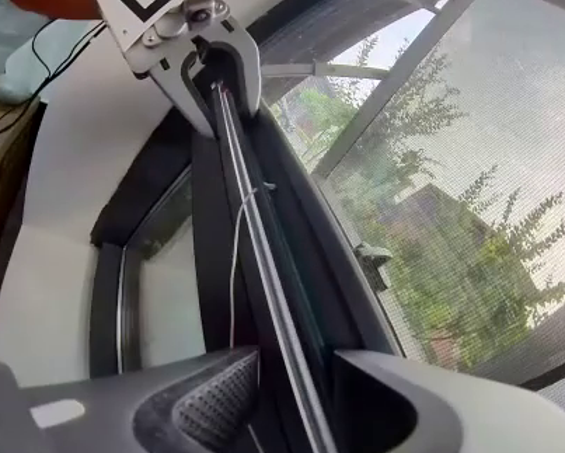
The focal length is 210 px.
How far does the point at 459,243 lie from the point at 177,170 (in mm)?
677

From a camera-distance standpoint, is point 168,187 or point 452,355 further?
point 168,187

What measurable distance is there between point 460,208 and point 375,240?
7.88 inches

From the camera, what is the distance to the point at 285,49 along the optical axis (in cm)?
35.5

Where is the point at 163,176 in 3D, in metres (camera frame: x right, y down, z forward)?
(-0.325, -0.141, 0.540)

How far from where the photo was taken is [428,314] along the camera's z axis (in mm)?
350

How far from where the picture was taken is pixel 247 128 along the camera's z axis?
0.184 meters

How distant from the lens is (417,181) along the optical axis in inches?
15.88

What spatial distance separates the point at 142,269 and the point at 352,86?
862mm

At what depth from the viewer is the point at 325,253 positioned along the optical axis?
10.7cm

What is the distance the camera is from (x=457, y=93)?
33.1 cm

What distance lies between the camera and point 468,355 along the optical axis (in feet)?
0.883

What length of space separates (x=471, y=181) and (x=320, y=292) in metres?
0.412

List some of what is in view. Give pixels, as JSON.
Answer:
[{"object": "thin white cord", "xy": [237, 237]}]

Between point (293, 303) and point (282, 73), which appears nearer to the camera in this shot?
point (293, 303)

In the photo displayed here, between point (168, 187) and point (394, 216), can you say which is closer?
point (394, 216)

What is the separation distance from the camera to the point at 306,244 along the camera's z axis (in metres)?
0.112

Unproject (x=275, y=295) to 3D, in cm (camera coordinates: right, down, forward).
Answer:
(-0.4, 3.3, 9.9)
